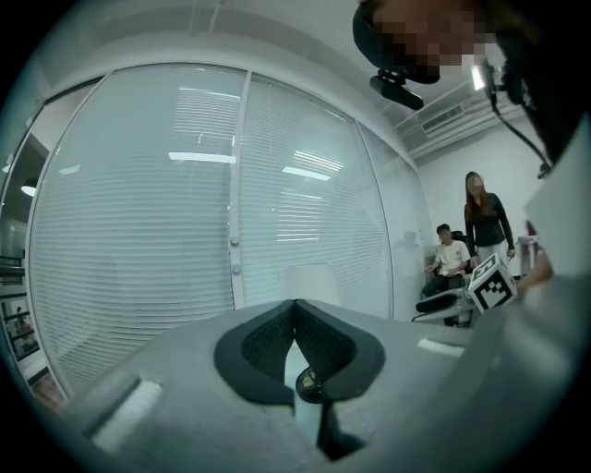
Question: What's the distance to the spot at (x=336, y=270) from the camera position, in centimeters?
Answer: 67.6 cm

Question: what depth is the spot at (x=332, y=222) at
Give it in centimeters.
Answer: 71.2 cm

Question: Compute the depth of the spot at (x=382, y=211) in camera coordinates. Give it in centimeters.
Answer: 101.9 cm

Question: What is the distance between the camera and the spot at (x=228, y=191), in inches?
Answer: 18.6 in

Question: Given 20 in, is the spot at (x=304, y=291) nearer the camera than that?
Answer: yes

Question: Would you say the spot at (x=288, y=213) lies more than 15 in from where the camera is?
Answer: yes

